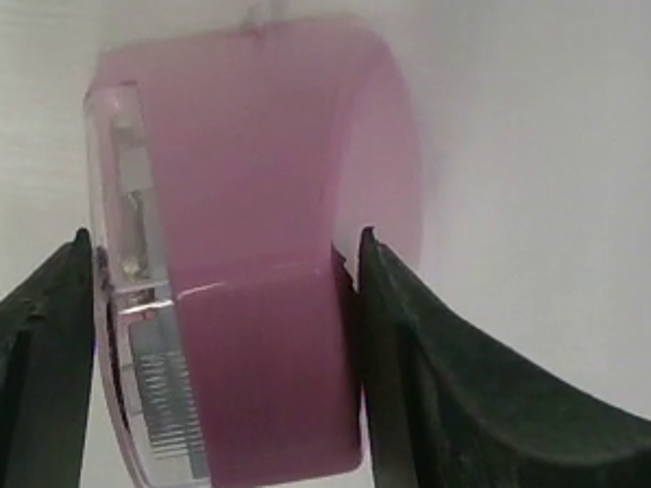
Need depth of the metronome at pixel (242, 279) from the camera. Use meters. 0.135m
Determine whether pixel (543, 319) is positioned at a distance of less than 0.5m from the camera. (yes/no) Yes
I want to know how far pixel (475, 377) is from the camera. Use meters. 0.091m
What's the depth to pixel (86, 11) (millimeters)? 304mm
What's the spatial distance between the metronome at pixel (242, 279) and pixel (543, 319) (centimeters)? 23.3cm
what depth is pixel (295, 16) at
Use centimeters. 31.0cm
